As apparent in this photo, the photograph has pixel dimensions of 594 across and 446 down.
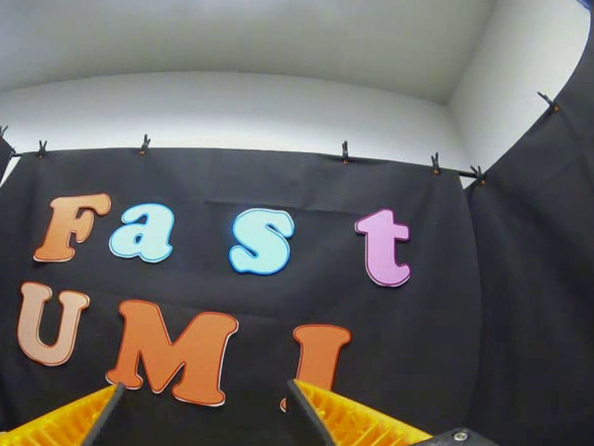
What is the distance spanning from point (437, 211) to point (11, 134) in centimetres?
276.4

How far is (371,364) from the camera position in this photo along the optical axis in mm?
735

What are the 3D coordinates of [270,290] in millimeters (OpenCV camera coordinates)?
(-62, 189, 821)

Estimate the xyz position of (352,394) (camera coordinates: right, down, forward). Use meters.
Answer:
(0.162, 0.445, 0.696)

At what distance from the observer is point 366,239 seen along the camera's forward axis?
2.971ft

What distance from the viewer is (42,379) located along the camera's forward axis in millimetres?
651

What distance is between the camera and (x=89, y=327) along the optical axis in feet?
2.457

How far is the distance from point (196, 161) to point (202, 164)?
0.029 metres

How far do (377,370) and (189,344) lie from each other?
0.479 metres

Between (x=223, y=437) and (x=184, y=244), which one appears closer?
(x=223, y=437)

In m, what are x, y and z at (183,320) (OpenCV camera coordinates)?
(-0.280, 0.277, 0.768)

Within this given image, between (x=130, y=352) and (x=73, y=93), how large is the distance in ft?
8.007

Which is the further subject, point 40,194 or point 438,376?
point 40,194

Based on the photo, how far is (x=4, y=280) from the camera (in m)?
0.785

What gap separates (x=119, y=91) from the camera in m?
2.131

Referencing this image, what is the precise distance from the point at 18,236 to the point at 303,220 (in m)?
1.011

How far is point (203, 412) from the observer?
658mm

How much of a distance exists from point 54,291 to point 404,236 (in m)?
1.060

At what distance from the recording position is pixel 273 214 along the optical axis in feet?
3.059

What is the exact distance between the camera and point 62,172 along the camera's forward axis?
3.522ft
